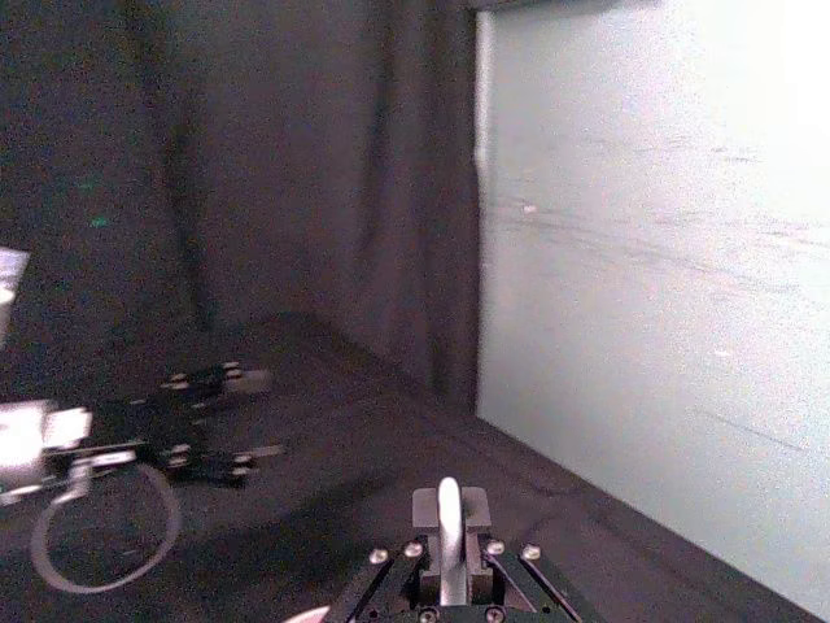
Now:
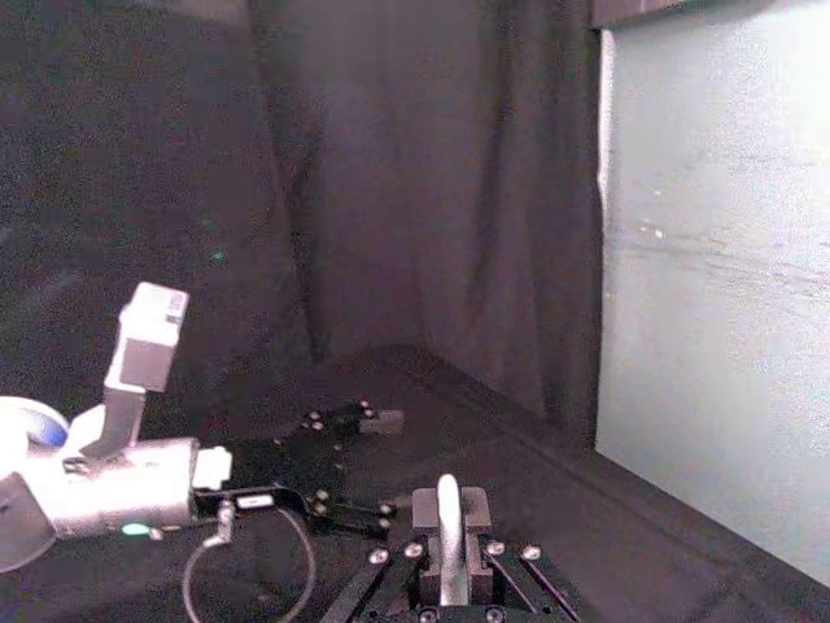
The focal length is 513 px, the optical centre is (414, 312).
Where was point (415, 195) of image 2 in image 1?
[302, 164]
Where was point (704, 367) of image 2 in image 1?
[567, 331]
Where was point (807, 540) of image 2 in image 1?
[643, 477]
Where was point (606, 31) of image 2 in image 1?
[481, 13]
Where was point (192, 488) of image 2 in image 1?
[39, 447]
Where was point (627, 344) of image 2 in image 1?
[504, 312]
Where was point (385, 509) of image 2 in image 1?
[242, 459]
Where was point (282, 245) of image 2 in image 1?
[160, 211]
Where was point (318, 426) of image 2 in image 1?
[182, 386]
